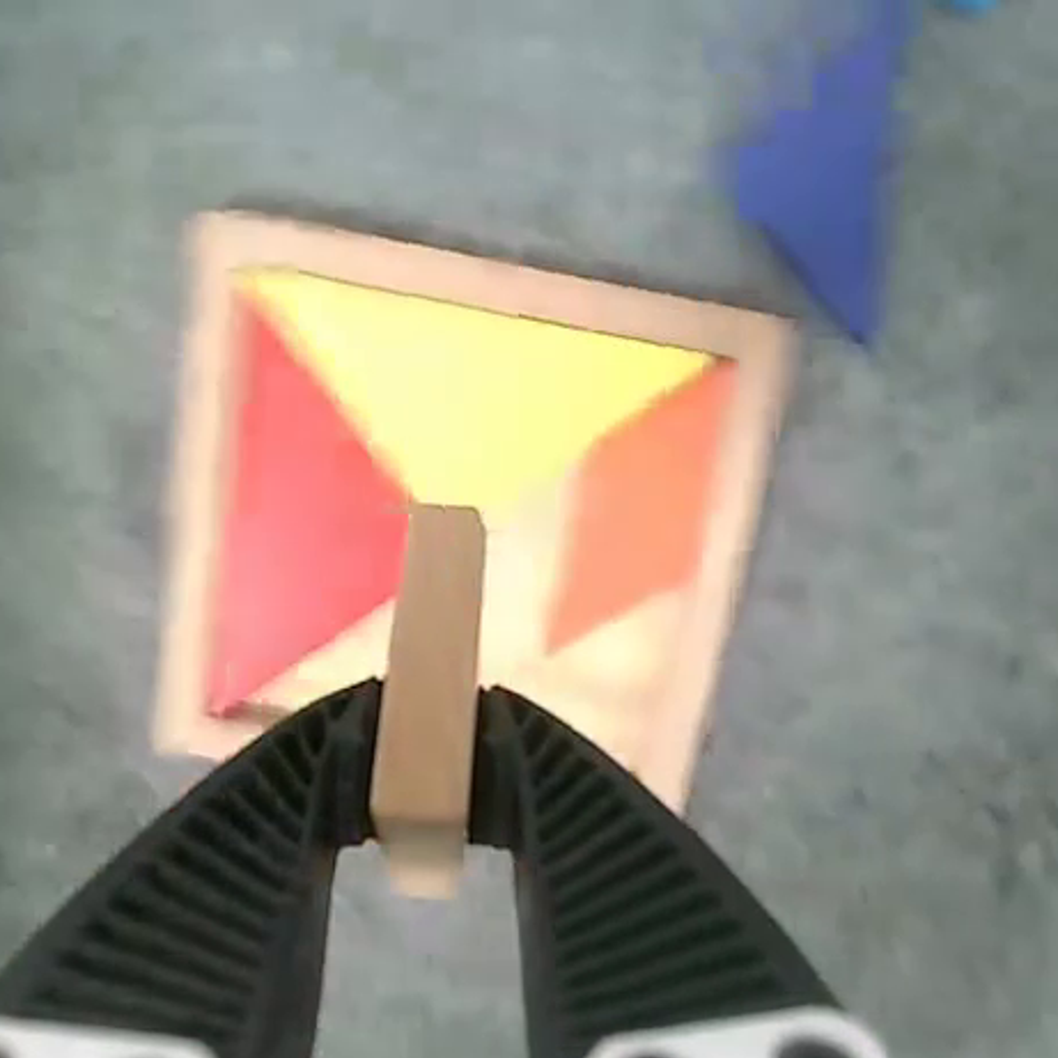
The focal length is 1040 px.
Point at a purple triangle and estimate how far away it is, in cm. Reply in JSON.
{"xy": [811, 173], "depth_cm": 20.8}
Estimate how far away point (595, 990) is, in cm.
8.2
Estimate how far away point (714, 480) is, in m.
0.227
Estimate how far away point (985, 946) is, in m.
0.258
